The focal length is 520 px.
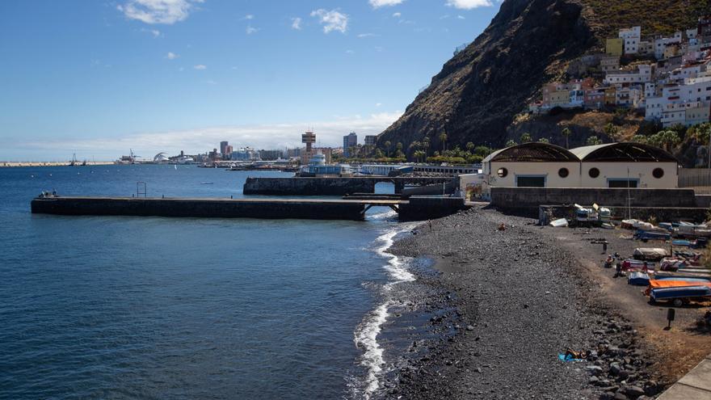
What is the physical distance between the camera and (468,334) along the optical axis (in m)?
19.8

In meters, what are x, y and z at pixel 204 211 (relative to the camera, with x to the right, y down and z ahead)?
(-19.33, 1.45, 66.88)

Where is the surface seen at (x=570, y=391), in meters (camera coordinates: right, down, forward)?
(5.77, 5.13, 13.98)

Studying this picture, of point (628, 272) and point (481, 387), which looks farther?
point (628, 272)

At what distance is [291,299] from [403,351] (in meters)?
9.51

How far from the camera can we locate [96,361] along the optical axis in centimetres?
1927

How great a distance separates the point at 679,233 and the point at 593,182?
1739cm

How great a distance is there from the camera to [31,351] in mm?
20125

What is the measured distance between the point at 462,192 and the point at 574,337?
4255cm

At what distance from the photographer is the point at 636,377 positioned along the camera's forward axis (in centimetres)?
1370

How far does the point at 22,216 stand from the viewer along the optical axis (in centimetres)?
6906

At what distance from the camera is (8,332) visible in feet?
73.8

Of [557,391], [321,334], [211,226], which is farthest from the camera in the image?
[211,226]

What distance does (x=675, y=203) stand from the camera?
155 ft

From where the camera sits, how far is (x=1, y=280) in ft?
106

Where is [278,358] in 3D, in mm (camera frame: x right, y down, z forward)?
(-2858, 5866, 19312)

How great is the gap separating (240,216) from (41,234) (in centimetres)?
2186

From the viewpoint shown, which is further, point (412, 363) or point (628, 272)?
point (628, 272)

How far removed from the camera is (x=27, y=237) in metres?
50.4

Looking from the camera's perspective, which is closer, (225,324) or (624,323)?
(624,323)

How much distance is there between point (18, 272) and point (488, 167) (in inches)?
1692

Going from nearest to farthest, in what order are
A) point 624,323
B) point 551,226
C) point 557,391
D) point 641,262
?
point 557,391
point 624,323
point 641,262
point 551,226

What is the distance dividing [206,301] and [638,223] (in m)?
30.7
